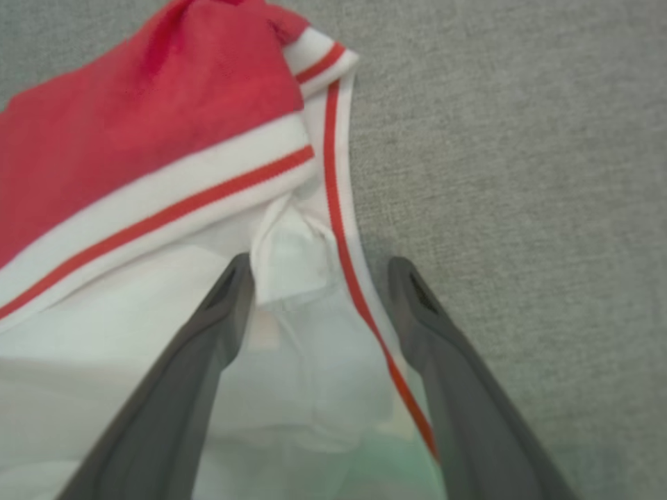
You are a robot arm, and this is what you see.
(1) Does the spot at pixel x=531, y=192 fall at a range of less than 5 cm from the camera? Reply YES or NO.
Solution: NO
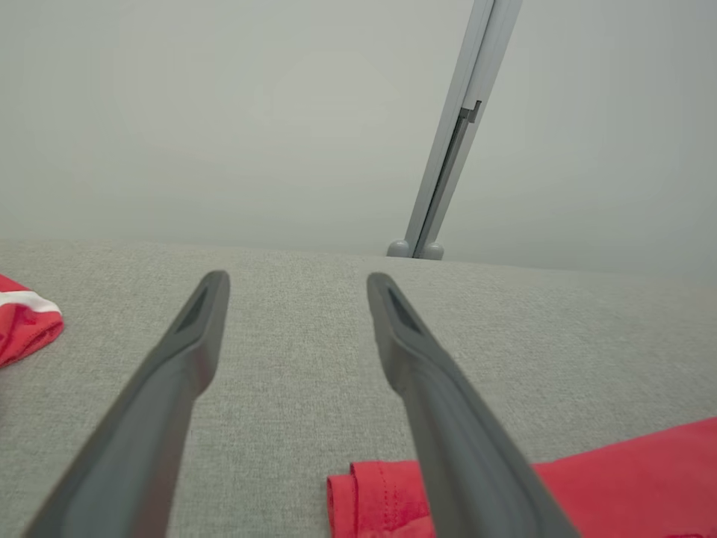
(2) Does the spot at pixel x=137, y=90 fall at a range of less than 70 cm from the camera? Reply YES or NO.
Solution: YES
